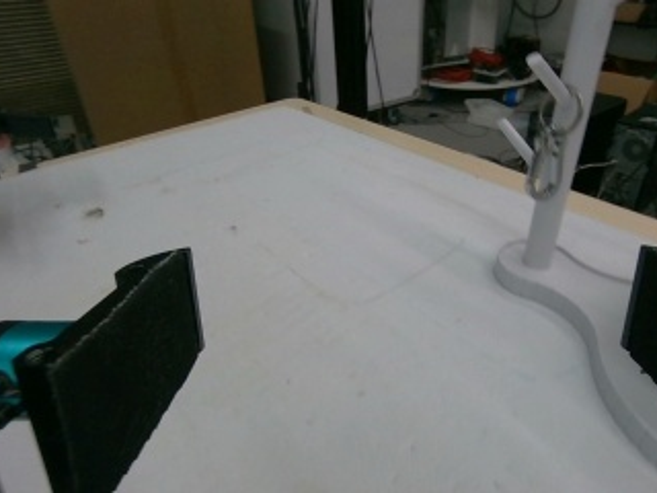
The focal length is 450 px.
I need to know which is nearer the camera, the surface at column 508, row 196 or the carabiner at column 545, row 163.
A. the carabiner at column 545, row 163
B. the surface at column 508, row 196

A.

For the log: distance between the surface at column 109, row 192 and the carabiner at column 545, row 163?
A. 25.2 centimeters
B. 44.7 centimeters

B.

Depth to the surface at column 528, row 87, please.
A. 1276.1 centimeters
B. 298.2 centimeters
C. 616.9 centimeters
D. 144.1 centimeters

B.

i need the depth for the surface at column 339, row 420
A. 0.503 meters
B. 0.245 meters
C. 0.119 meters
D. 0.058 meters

B.

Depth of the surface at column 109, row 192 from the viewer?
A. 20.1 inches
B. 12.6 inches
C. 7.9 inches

A.

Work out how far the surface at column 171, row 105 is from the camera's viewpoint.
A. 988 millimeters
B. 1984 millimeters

B.

